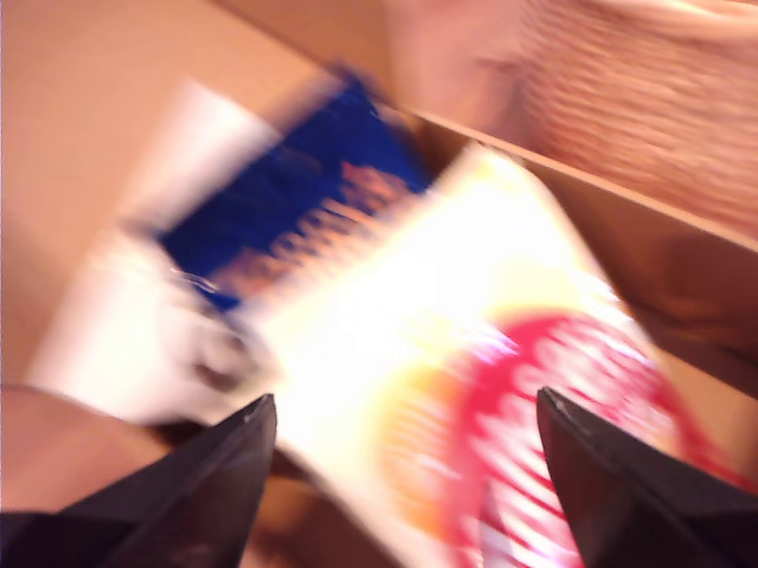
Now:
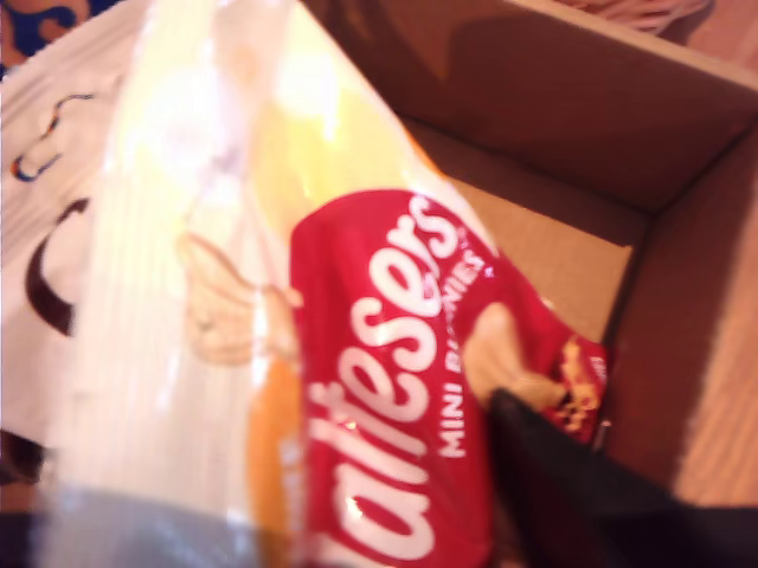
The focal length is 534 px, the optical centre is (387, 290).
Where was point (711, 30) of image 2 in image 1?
out of view
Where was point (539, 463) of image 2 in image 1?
on the gripper
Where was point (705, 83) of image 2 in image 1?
out of view
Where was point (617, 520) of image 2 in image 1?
on the gripper
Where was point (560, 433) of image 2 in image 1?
on the gripper
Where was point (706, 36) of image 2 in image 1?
out of view
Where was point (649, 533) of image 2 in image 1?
on the gripper
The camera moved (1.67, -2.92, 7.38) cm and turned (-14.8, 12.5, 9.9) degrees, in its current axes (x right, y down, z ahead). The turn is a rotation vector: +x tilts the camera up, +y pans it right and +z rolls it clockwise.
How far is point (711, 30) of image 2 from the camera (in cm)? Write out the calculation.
In image 1: out of view, so can't triangulate
Estimated depth: about 21.0 cm
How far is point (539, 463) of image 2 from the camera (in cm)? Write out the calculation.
In image 1: it moves with the camera, so can't triangulate
Estimated depth: about 9.3 cm
